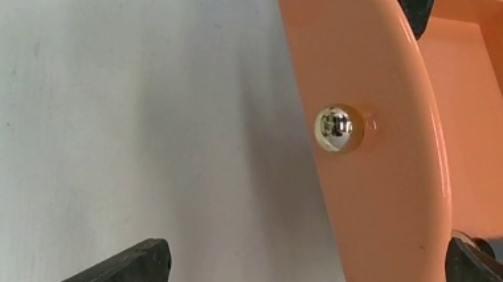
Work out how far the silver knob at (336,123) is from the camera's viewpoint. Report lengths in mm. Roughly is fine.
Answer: 237 millimetres
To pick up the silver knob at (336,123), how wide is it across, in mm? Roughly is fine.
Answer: 23 millimetres
